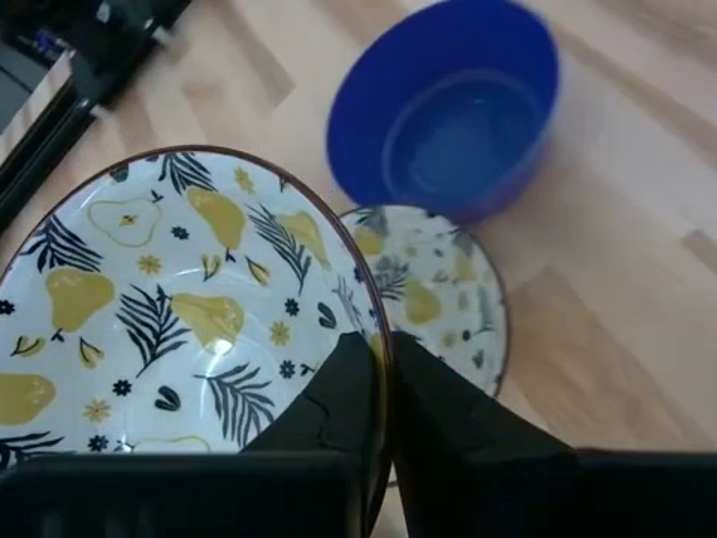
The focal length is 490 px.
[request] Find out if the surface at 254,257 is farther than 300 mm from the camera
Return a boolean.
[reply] false
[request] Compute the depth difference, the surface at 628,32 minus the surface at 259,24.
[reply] Something like -170 mm.
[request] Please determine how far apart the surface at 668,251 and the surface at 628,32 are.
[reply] Best guess: 119 mm.
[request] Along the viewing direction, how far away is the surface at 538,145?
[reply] About 209 mm from the camera.
